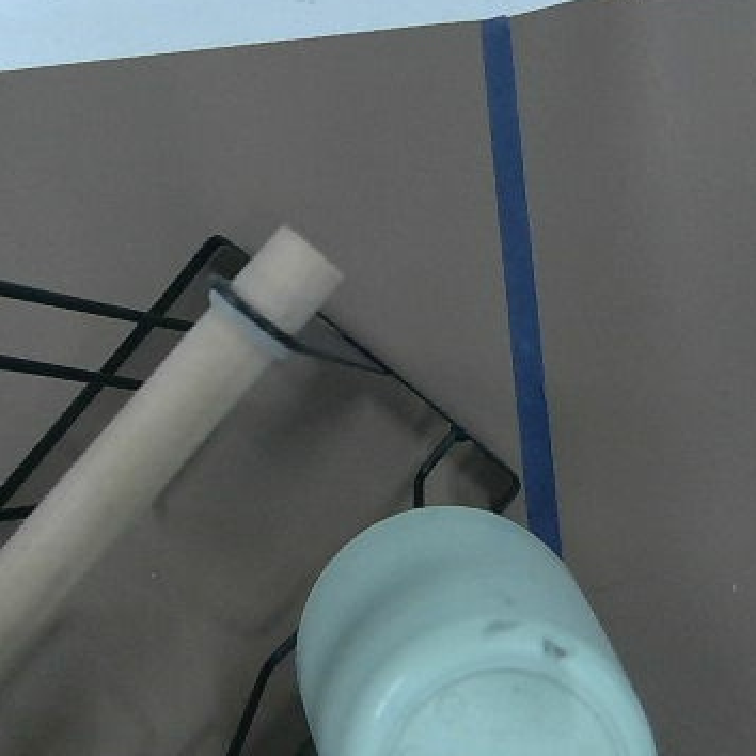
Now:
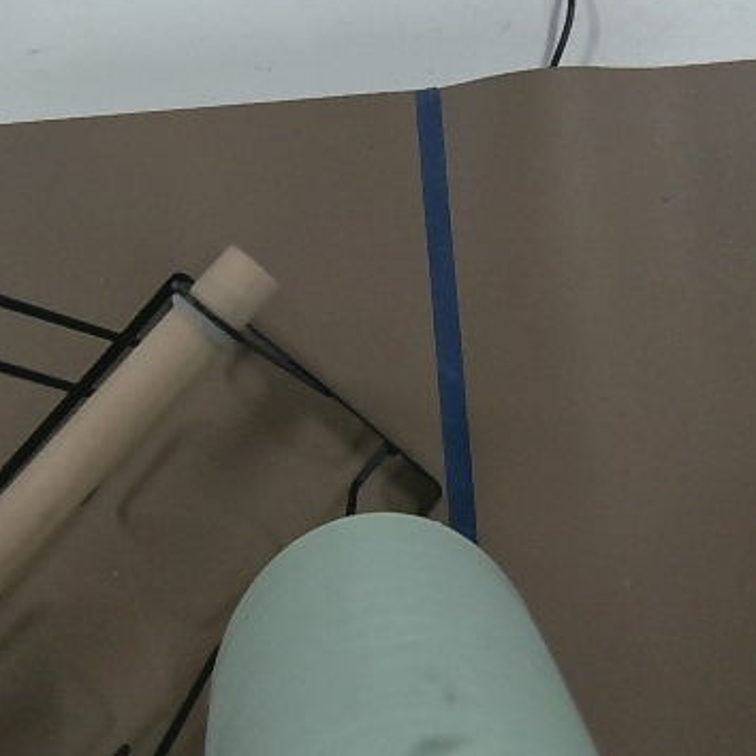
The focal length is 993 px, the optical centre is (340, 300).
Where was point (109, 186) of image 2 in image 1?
[136, 139]
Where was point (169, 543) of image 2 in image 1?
[213, 536]
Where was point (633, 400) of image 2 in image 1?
[734, 374]
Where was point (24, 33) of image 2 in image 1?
out of view
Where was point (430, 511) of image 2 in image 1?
[505, 505]
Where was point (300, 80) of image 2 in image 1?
[344, 13]
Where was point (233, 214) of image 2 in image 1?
[275, 168]
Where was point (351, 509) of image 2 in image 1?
[418, 502]
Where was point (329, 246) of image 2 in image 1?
[385, 203]
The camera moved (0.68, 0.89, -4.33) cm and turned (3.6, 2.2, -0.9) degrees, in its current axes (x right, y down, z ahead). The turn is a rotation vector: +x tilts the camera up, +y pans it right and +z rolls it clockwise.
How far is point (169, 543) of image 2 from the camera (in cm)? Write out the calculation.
Match in image 1: (213, 536)
Lens distortion: small
Corrected for the turn = (213, 536) rotated by (-3.6, -2.2, 0.9) degrees = (167, 602)
Shift in y = 602 - 543 = 59 px
Pixels from centre = 602 - 300 = 302 px
Depth = (focal length × move down - pixels from centre × move ahead) / shift = (993 × 0.89 - 302 × (-4.33)) / 59 = (883.77 - (-1307.66)) / 59 = 2191.43 / 59 = 37.1 cm
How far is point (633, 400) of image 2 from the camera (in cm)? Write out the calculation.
Match in image 1: (734, 374)
Lens distortion: small
Corrected for the turn = (734, 374) rotated by (-3.6, -2.2, 0.9) degrees = (691, 441)
Shift in x = 691 - 633 = 58 px
Pixels from centre = 691 - 340 = 351 px
Depth = (focal length × move right - pixels from centre × move ahead) / shift = (993 × 0.68 - 351 × (-4.33)) / 58 = (675.24 - (-1519.83)) / 58 = 2195.07 / 58 = 37.8 cm
